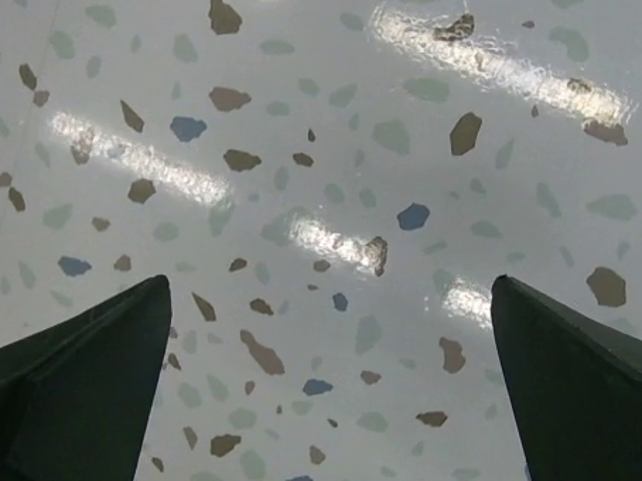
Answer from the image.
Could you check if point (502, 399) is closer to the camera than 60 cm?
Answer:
Yes
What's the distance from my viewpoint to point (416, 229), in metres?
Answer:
0.269 m
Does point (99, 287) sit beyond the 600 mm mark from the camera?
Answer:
No
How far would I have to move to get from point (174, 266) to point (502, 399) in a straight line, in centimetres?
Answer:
18.2 cm
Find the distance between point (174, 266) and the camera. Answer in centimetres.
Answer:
29.8 cm
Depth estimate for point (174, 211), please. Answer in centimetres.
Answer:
29.1 cm
